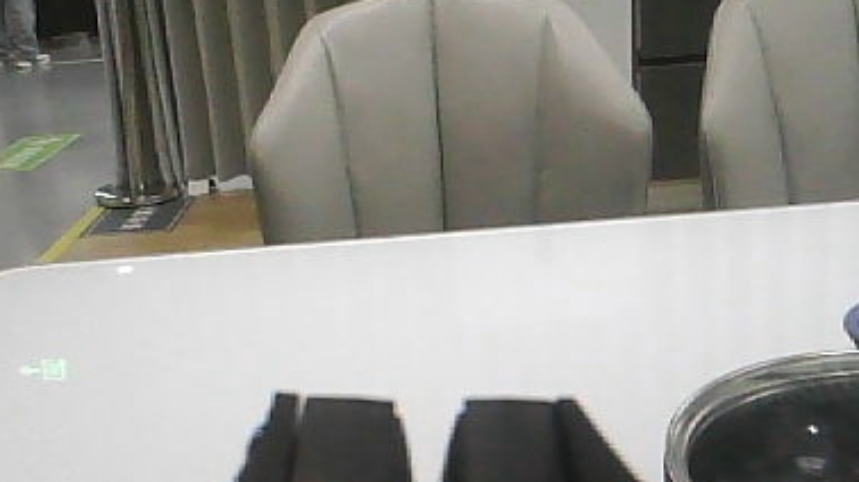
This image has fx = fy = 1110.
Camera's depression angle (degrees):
18
